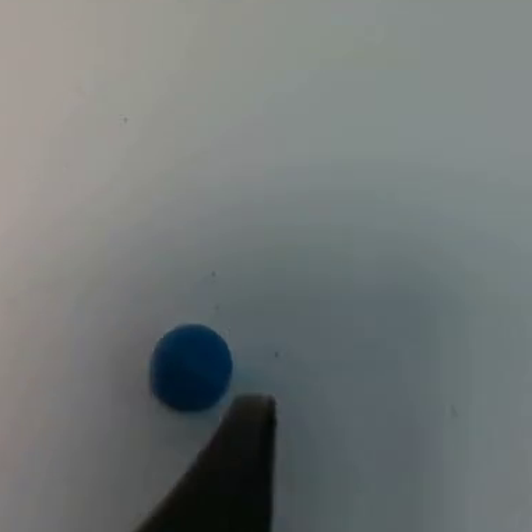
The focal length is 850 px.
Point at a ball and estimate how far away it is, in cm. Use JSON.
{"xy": [193, 366], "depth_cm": 42.3}
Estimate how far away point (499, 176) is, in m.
0.523
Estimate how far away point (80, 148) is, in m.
0.532
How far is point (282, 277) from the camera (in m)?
0.489
